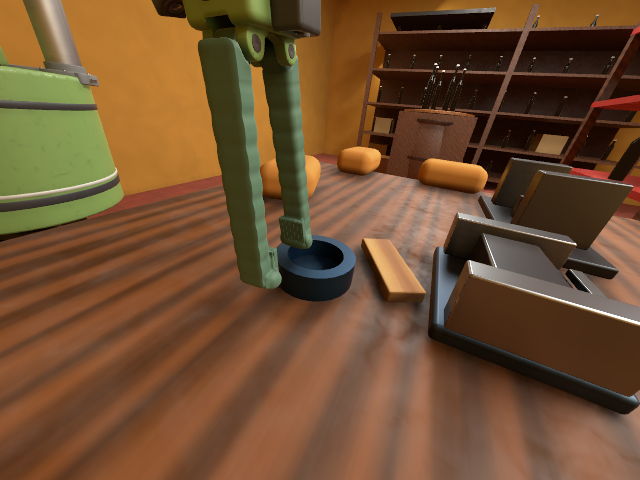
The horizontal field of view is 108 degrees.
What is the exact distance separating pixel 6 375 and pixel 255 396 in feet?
0.631

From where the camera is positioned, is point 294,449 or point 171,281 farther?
point 171,281

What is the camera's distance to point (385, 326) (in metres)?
0.258

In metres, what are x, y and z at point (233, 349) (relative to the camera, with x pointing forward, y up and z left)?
(0.217, -0.102, 0.080)

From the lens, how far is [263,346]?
0.730 feet

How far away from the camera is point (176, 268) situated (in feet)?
1.027

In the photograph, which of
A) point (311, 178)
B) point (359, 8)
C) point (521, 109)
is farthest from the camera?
point (359, 8)

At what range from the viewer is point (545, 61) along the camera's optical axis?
14.010 feet

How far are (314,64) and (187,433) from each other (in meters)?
6.496

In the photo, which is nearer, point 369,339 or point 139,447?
point 139,447

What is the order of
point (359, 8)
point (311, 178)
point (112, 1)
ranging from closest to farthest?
point (311, 178) < point (112, 1) < point (359, 8)

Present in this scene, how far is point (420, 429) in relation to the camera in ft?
0.571

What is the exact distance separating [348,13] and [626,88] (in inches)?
211.36

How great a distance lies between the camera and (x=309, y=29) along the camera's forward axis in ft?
0.487

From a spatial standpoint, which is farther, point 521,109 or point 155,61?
point 521,109

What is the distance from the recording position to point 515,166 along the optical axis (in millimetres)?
600

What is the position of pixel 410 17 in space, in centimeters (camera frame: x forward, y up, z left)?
(405.9, 387.3, -157.5)

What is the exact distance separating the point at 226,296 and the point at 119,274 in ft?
0.471

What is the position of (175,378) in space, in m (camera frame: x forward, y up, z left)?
(0.190, -0.113, 0.118)

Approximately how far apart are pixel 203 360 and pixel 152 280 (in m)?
0.145

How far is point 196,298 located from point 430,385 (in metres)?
0.255

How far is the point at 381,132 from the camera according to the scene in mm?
5281

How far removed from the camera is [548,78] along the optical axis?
373.8cm
